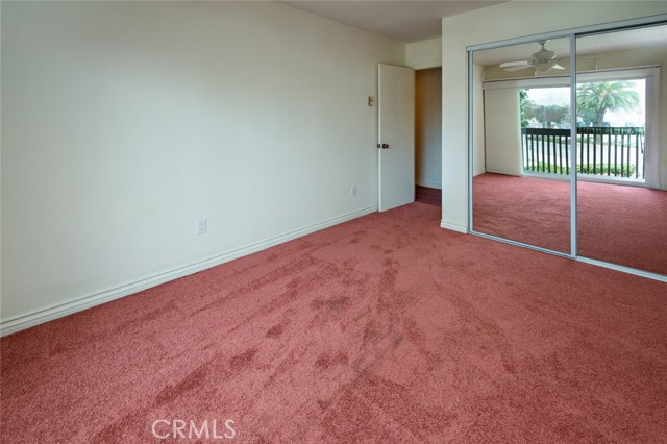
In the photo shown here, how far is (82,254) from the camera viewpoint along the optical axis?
2.54 metres

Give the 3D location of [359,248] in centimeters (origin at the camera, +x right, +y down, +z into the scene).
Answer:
(25, 26, 371)

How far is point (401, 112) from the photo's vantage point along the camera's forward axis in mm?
5211

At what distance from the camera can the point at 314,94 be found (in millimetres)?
4023

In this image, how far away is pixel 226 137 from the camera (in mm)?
3270

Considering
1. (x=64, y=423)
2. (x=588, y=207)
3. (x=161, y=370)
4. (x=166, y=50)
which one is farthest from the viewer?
(x=588, y=207)

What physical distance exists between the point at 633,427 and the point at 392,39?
477 cm

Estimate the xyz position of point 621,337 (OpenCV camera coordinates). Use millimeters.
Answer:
(1644, 657, 2123)

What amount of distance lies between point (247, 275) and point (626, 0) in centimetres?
362

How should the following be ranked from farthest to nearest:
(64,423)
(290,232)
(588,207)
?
1. (290,232)
2. (588,207)
3. (64,423)

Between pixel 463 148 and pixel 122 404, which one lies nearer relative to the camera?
pixel 122 404

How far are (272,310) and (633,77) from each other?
3.26m

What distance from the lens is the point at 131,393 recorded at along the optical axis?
5.78 feet

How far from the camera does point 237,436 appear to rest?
151 cm

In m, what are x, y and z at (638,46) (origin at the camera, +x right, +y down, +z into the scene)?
(2.33, -1.34, 2.85)

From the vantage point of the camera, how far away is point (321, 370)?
1.89m

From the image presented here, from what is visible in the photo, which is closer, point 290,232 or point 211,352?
point 211,352

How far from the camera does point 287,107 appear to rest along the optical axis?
375 cm

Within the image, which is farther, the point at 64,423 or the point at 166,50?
the point at 166,50

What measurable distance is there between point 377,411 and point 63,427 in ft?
4.38

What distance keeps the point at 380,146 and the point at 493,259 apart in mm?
2219

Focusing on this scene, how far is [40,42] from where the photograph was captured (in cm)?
221

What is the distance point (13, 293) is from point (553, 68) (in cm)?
445
